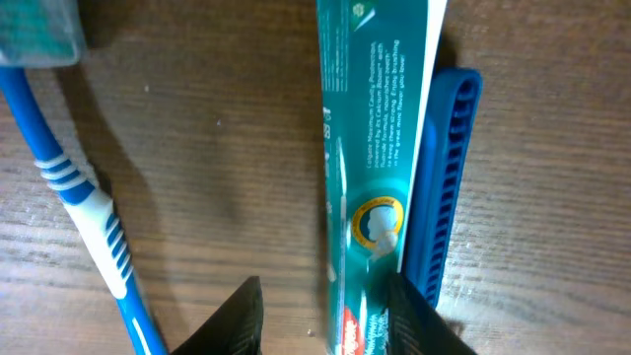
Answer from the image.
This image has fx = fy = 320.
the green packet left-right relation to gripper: right
